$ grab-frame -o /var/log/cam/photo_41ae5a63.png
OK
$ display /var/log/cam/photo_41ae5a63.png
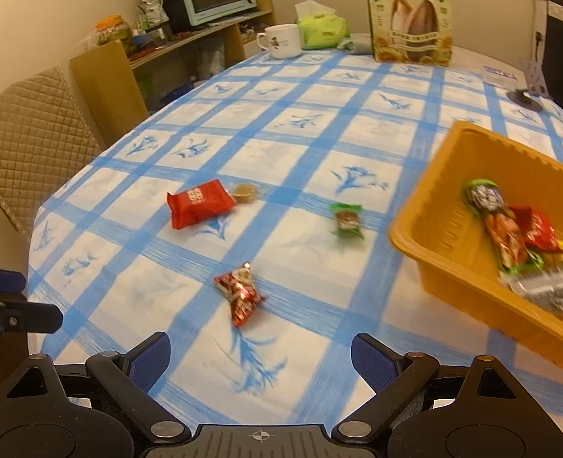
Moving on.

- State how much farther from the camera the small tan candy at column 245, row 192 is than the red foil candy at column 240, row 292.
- 4 in farther.
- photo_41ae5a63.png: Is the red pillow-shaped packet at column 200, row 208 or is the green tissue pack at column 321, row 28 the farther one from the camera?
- That's the green tissue pack.
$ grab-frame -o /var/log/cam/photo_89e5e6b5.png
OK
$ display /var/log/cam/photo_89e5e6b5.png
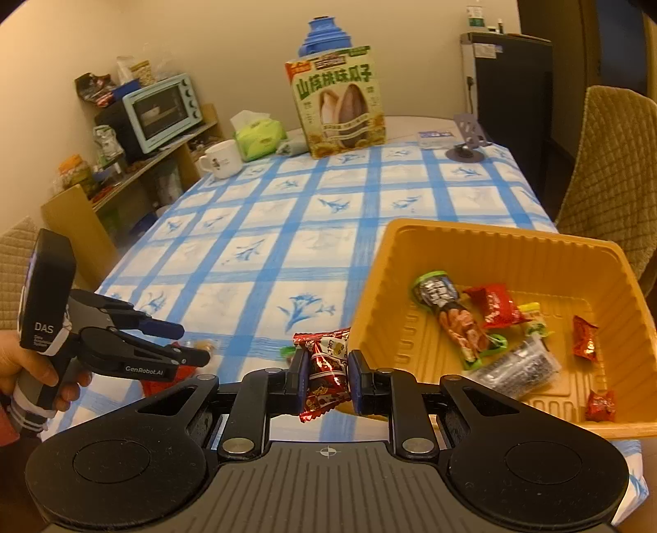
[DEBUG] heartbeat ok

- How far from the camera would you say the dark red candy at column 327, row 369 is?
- Depth: 5 in.
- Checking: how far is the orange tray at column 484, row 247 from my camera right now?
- I'd estimate 11 in.
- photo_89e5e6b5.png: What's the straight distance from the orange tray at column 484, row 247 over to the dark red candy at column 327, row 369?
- Just about 9 in.
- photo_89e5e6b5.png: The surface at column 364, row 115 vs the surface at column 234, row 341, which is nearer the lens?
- The closer one is the surface at column 234, row 341.
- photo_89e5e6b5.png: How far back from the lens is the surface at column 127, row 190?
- It's 51 in away.
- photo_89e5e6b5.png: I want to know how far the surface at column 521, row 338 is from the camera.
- Close to 10 in.
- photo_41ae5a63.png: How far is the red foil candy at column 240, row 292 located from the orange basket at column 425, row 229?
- Straight line: 6 in.
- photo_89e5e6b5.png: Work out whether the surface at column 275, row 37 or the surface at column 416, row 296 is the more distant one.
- It would be the surface at column 275, row 37.
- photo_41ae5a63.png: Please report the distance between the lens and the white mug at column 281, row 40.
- 27 in, roughly.
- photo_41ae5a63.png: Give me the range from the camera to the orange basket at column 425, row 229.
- Estimated at 9 in.
